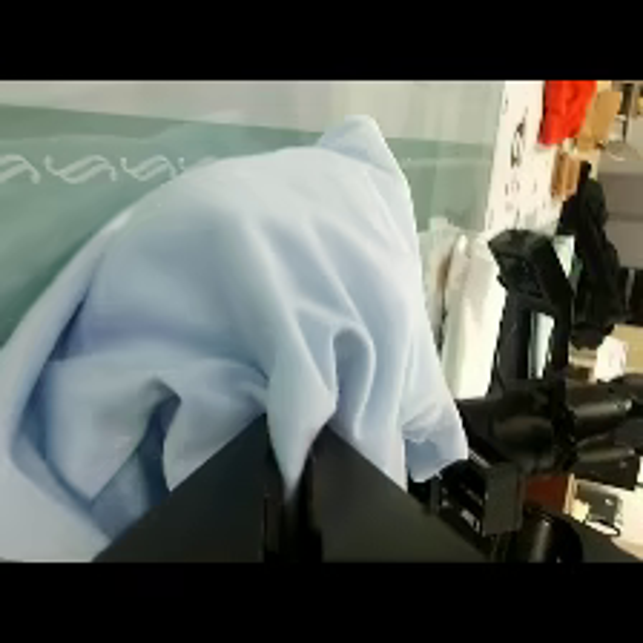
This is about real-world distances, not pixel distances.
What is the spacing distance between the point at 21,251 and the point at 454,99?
0.473m

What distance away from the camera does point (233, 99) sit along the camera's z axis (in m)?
0.302

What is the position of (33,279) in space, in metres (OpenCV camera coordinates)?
(-0.085, -0.017, 0.221)

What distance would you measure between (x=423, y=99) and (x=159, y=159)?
1.041 feet

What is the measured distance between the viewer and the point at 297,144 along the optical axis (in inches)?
14.22

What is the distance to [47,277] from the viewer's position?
0.226m

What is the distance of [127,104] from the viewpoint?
0.244m

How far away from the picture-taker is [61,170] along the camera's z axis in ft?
0.730

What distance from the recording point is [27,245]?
0.709ft

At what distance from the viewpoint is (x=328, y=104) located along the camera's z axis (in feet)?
1.263

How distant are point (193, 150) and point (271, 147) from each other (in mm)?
65

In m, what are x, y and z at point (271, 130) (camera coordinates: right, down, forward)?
(-0.014, -0.098, 0.335)

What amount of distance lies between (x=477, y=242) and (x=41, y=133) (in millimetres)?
582

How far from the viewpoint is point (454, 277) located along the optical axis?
0.680 metres

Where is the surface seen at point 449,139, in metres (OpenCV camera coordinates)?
(0.130, -0.169, 0.601)

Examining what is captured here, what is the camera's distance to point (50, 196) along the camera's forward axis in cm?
22.1

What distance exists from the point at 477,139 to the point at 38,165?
56.1 cm
